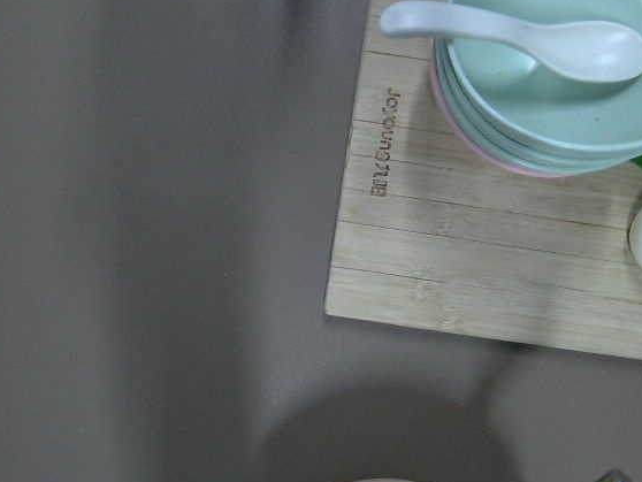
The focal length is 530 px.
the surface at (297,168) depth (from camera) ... 36.7 centimetres
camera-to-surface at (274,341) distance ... 37.2 centimetres
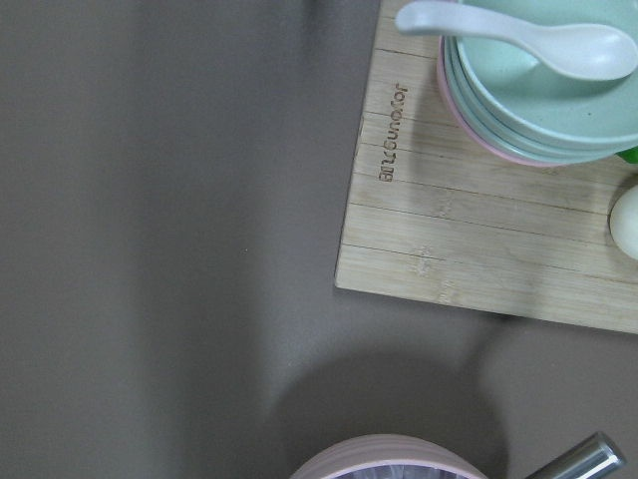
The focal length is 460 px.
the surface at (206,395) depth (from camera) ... 36.5 centimetres
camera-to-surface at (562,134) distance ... 22.2 centimetres
